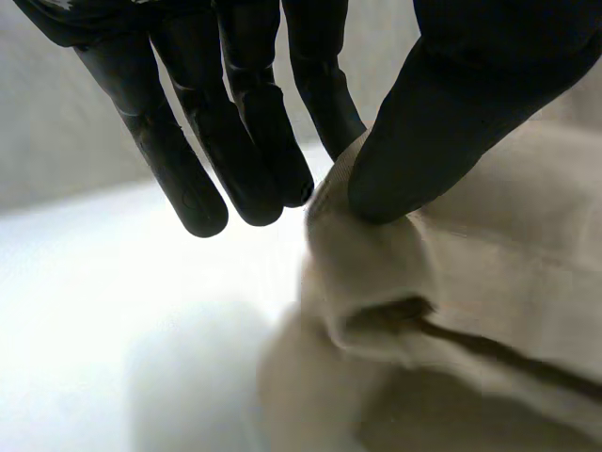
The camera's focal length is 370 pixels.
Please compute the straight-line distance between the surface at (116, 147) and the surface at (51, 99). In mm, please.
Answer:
approximately 118 mm
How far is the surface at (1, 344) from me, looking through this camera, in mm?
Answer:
approximately 351 mm
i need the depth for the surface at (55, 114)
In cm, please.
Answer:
approximately 60.3 cm
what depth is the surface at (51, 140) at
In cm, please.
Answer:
approximately 61.3 cm
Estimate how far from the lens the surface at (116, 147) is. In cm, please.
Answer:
approximately 66.3 cm
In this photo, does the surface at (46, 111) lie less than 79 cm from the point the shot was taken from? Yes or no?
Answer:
yes
